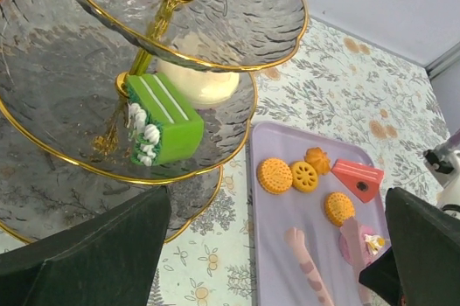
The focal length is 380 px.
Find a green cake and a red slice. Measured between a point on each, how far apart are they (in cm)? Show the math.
Green cake: at (165, 123), depth ≈ 24.8 cm
Red slice: at (360, 177), depth ≈ 53.6 cm
Difference across the image ≈ 19.6 cm
Depth difference = 53.6 - 24.8 = 28.8 cm
Straight-line distance = √(difference across the image² + depth difference²) = √(19.6² + 28.8²) = 34.8 cm
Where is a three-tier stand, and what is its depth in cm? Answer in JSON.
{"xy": [144, 3], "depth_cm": 20.7}
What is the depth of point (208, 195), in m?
0.42
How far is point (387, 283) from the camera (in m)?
0.38
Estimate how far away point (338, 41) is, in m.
0.75
